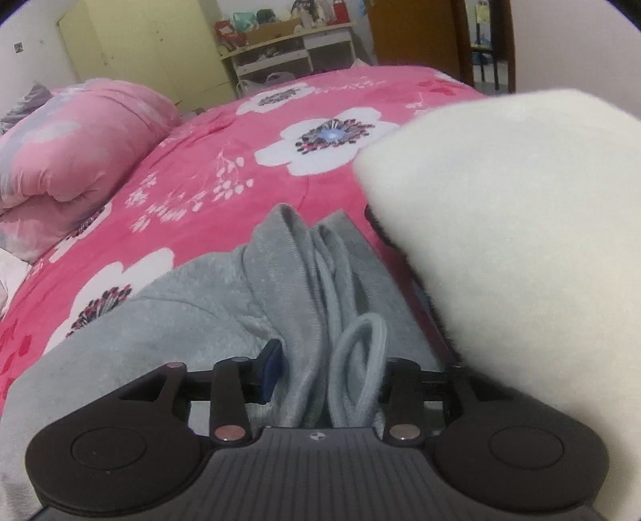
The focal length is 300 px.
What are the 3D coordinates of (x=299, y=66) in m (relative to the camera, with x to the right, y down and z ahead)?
(-0.120, -1.248, 1.476)

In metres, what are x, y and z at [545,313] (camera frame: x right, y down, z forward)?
(0.065, 0.011, 0.068)

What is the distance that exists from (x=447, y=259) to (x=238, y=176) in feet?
1.213

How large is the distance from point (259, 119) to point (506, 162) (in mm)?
618

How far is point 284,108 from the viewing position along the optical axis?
61.7 centimetres

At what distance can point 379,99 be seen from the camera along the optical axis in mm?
534

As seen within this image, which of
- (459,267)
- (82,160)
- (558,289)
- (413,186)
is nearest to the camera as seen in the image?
(558,289)

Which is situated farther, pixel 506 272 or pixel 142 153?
pixel 142 153

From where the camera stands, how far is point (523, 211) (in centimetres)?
8.8

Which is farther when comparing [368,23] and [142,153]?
[368,23]

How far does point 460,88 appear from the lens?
1.731 ft

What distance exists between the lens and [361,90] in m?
0.600

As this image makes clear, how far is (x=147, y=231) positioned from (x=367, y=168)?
33.8 cm

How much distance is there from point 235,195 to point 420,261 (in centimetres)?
30.5

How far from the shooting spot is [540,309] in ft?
0.228

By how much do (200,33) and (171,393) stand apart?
78.91 inches

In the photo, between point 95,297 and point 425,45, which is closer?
point 95,297

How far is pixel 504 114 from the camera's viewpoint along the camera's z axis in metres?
0.138

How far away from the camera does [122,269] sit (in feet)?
1.101

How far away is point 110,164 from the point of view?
1.736 ft

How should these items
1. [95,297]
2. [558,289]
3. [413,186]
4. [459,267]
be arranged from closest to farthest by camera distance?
[558,289]
[459,267]
[413,186]
[95,297]

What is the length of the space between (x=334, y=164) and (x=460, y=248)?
296mm

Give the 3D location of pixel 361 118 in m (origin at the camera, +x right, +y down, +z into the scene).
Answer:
(0.073, -0.270, 0.464)
